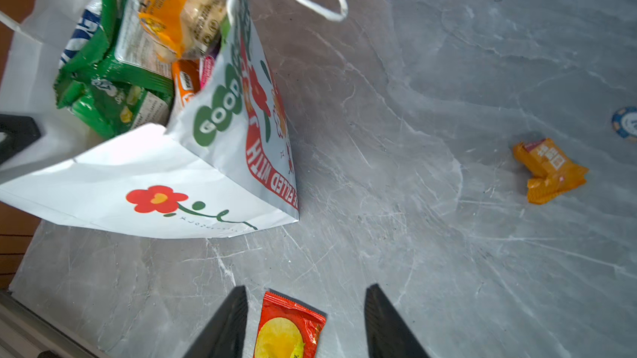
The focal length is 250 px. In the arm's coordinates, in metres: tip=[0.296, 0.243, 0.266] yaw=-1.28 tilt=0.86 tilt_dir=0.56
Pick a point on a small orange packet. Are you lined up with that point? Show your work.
Small orange packet: at (547, 171)
Where the gripper would land if lowered vertically: (361, 265)
Offset right in the image ≈ 0.209 m
Offset up in the image ≈ 0.090 m
Image right, in the arm's axes = (cos(yaw), sin(yaw)) = (cos(-1.28), sin(-1.28)) = (0.287, -0.958)
Image up, in the arm's axes = (-sin(yaw), cos(yaw)) = (0.958, 0.287)
Move = offset right × image right + offset up × image up = 0.209 × (0.287, -0.958) + 0.090 × (0.958, 0.287) = (0.146, -0.174) m
Target = tip + move = (0.296, 0.243) + (0.146, -0.174) = (0.442, 0.069) m
Length of the move = √(0.146² + (-0.174)²) = 0.227 m
Lined up (within 0.02 m)? 0.227 ≥ 0.02, so no
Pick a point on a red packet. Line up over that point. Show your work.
Red packet: at (285, 342)
Where the gripper would land if lowered vertically: (361, 265)
Offset right in the image ≈ -0.094 m
Offset up in the image ≈ -0.080 m
Image right, in the arm's axes = (cos(yaw), sin(yaw)) = (cos(-1.28), sin(-1.28)) = (0.287, -0.958)
Image up, in the arm's axes = (-sin(yaw), cos(yaw)) = (0.958, 0.287)
Move = offset right × image right + offset up × image up = -0.094 × (0.287, -0.958) + (-0.080) × (0.958, 0.287) = (-0.104, 0.067) m
Target = tip + move = (0.296, 0.243) + (-0.104, 0.067) = (0.192, 0.310) m
Length of the move = √((-0.104)² + 0.067²) = 0.124 m
Lined up before the move (within 0.02 m)? 0.124 ≥ 0.02, so no
